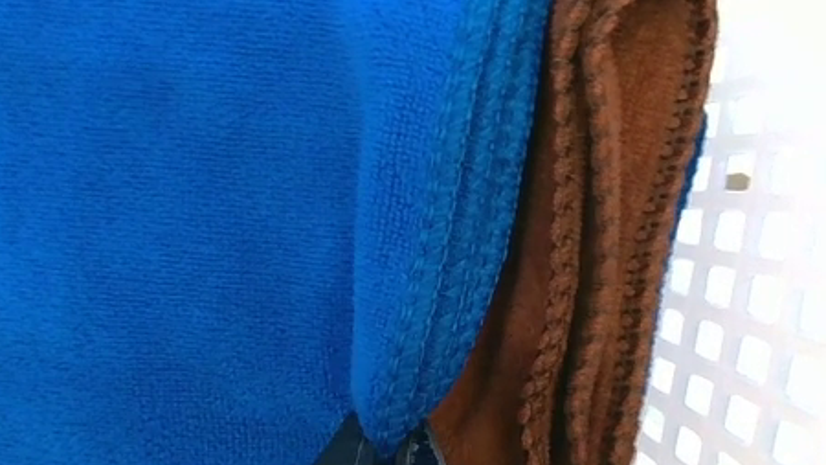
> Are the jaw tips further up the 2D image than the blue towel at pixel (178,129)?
No.
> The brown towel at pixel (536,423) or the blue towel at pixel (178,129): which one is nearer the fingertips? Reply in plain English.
The brown towel.
